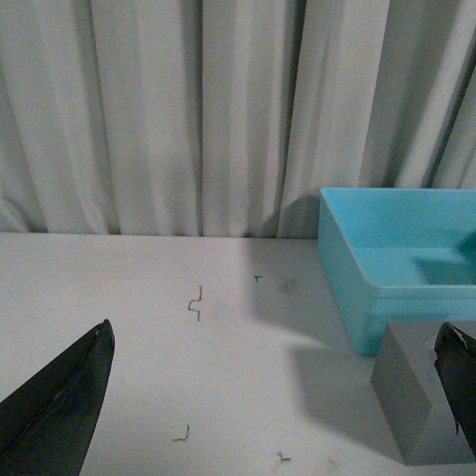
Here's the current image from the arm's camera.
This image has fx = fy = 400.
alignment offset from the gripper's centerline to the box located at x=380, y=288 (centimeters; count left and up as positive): -13.2, -15.2
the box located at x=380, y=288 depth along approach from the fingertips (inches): 8.8
